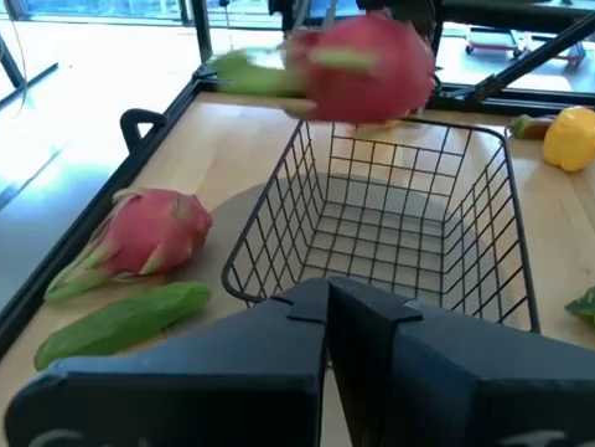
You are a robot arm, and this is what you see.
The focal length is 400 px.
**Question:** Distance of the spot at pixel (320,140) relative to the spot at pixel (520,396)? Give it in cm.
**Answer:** approx. 64.7 centimeters

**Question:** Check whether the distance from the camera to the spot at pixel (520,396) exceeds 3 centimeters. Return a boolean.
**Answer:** true

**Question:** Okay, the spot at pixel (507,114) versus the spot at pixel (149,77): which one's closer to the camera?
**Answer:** the spot at pixel (507,114)

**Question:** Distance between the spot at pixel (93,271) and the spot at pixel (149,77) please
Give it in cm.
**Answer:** approx. 264.7 centimeters

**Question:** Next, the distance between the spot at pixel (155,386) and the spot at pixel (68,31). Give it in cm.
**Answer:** approx. 400.9 centimeters

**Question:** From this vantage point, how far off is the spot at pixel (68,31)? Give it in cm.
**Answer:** approx. 322.4 centimeters

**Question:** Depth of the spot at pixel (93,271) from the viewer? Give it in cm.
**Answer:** approx. 41.5 centimeters

